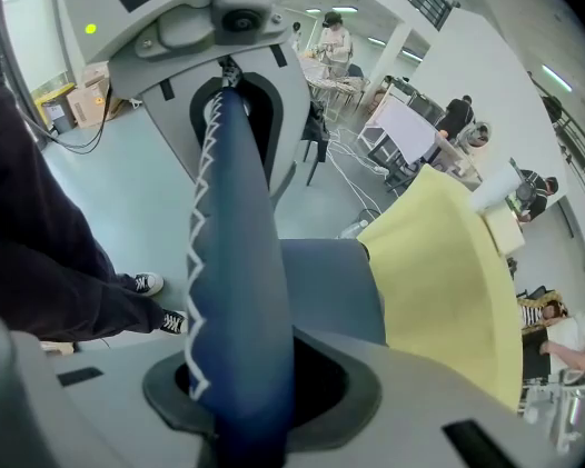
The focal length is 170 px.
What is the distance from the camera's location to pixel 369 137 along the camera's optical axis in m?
2.27

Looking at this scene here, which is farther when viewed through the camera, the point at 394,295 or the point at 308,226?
the point at 308,226

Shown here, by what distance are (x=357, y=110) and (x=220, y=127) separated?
4334 millimetres

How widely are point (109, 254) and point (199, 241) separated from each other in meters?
1.17

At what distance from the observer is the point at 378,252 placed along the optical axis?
66.3 cm

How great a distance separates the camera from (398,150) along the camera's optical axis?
2.07 m

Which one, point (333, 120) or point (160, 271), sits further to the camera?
point (333, 120)

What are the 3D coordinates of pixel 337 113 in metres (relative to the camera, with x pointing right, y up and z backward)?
(0.824, 2.046, -2.556)

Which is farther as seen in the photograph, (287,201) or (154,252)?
(287,201)

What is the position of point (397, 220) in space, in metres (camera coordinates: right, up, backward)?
(0.390, 0.051, -0.586)

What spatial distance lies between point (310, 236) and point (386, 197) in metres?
1.11

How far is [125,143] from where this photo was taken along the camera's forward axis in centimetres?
103.6

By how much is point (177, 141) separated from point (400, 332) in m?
0.77

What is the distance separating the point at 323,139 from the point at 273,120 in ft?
3.13

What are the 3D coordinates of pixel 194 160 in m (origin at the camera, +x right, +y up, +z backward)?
(-0.068, 0.053, -0.101)

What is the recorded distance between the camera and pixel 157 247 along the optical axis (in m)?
0.77

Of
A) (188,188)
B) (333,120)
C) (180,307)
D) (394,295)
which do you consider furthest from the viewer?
(333,120)

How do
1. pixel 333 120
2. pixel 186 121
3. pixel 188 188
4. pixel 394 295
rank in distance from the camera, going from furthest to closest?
pixel 333 120, pixel 188 188, pixel 394 295, pixel 186 121

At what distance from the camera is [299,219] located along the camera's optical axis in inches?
46.62

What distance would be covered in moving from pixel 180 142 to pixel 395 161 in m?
2.69

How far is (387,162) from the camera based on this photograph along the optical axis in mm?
2054

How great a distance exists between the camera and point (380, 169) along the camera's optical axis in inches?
75.12

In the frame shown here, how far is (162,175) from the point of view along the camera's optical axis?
1.01 metres
